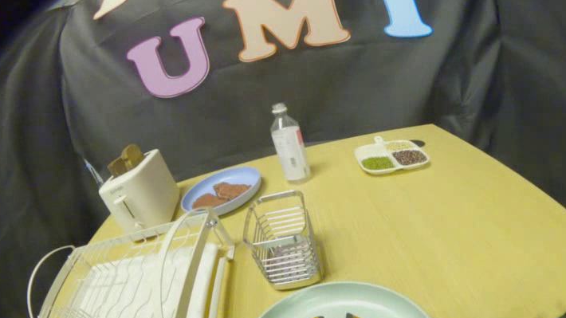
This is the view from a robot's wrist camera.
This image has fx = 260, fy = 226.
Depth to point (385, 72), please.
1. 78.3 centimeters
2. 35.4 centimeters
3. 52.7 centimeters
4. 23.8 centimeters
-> 1. 78.3 centimeters
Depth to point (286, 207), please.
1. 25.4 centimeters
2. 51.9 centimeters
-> 2. 51.9 centimeters
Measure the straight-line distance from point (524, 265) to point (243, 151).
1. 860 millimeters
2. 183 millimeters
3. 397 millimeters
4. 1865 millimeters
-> 1. 860 millimeters
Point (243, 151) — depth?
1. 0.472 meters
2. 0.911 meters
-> 2. 0.911 meters
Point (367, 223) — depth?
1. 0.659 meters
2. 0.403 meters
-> 2. 0.403 meters
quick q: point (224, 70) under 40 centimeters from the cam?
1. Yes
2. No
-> 2. No
